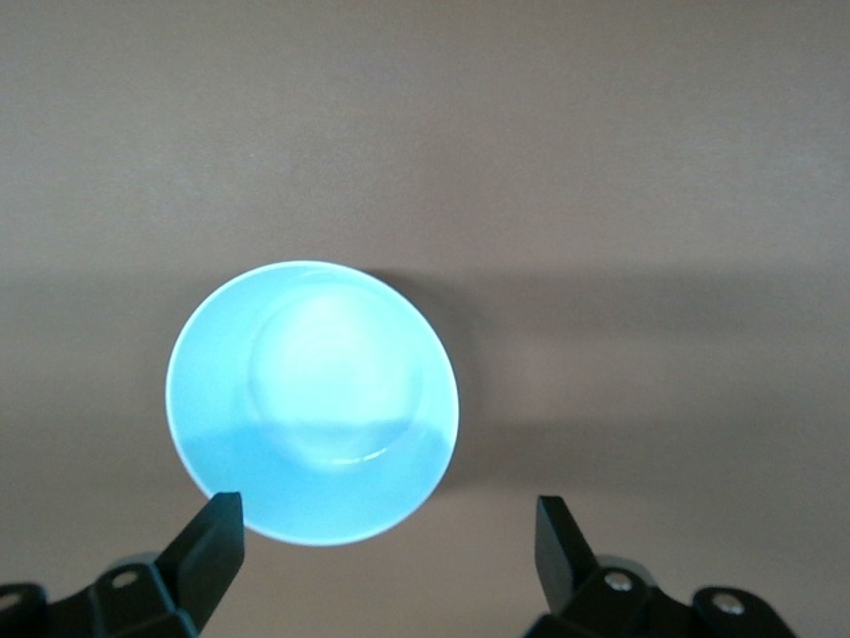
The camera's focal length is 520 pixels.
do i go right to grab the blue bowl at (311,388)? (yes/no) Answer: No.
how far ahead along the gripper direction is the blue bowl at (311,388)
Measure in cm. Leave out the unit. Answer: 8.6
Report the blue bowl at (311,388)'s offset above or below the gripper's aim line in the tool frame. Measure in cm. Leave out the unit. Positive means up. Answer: +1.7
